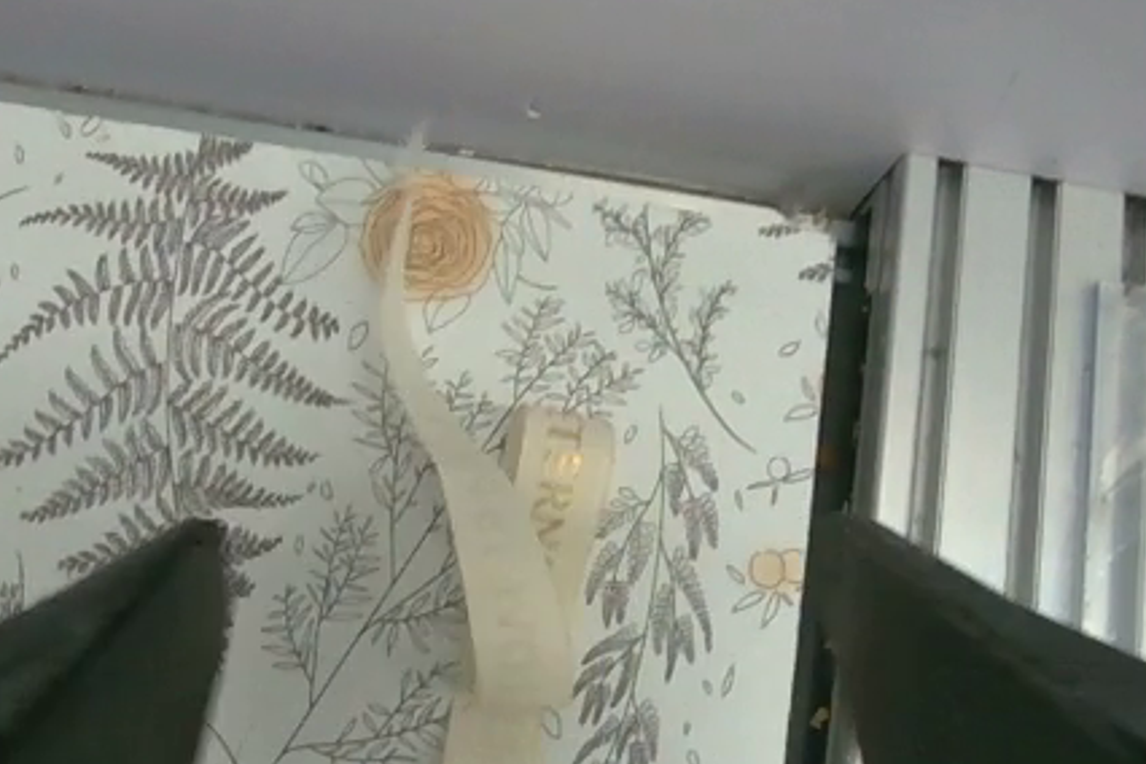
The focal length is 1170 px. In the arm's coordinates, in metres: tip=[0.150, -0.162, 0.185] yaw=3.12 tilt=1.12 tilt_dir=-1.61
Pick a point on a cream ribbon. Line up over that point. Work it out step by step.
Cream ribbon: at (523, 531)
Going straight down, the gripper lands at: (507, 629)
Gap right in the image ≈ 0.004 m
Gap up in the image ≈ 0.027 m
Image right, in the arm's axes = (cos(yaw), sin(yaw)) = (cos(3.12), sin(3.12)) = (-1.000, 0.022)
Image up, in the arm's axes = (-sin(yaw), cos(yaw)) = (-0.022, -1.000)
Move = gap right · image right + gap up · image up = 0.004 · (-1.000, 0.022) + 0.027 · (-0.022, -1.000) = (-0.005, -0.027) m
Goal = tip + move = (0.150, -0.162) + (-0.005, -0.027) = (0.145, -0.189) m
Distance to move = √((-0.005)² + (-0.027)²) = 0.027 m
Already lined up (within 0.02 m)? 0.027 ≥ 0.02, so no
